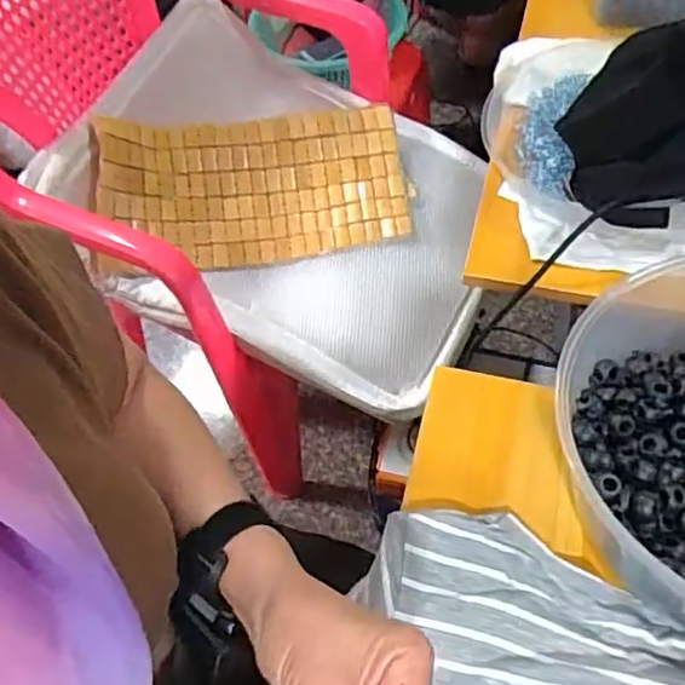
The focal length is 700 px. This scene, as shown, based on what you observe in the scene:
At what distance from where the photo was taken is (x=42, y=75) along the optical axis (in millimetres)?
814

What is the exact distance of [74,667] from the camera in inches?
10.16

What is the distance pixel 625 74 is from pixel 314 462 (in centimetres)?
69.7

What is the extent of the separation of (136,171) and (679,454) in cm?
65.7

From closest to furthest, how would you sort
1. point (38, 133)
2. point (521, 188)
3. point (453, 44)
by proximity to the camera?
point (521, 188) < point (38, 133) < point (453, 44)

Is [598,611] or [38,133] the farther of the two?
[38,133]

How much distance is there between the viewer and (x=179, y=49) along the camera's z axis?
963 millimetres

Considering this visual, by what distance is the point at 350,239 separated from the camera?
0.844m

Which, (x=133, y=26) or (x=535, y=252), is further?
(x=133, y=26)

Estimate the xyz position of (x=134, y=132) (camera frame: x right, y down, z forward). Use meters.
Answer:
(-0.245, -0.248, 0.821)

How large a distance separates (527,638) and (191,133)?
689 millimetres

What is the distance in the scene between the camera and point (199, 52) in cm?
95.8

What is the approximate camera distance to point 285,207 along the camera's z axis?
863 mm

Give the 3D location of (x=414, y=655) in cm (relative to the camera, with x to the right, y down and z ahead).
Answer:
(3.3, 14.4, 32.0)

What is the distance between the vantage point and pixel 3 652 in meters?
0.246

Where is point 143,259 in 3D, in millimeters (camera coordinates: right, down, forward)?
(-186, -78, 652)

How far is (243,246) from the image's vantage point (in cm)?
83.9

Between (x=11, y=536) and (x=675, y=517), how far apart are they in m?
0.321

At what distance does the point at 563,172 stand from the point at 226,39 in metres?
0.528

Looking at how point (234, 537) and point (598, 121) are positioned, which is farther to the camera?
point (598, 121)

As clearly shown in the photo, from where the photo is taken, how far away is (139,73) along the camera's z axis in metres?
0.999

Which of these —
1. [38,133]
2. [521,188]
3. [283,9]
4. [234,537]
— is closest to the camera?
[234,537]

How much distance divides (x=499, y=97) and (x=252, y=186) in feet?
1.039
